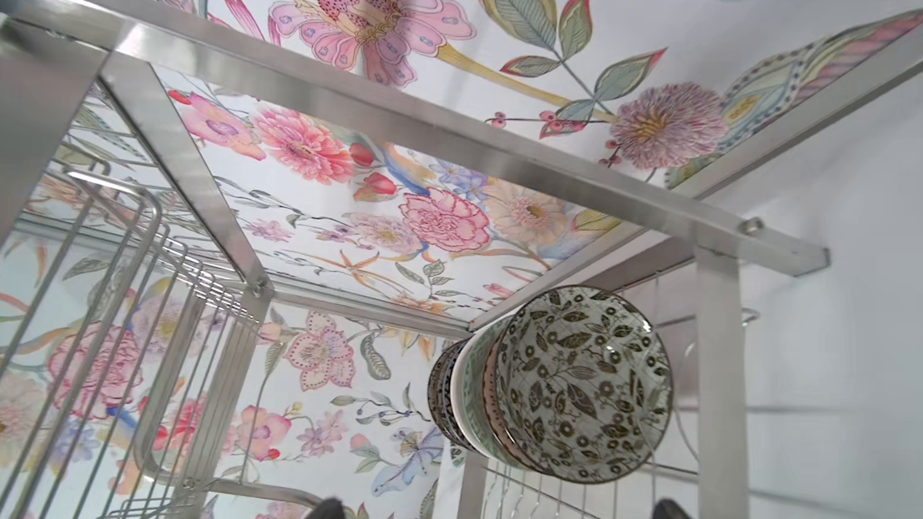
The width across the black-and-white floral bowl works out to 11.4 cm.
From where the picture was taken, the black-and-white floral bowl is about 30.1 cm away.
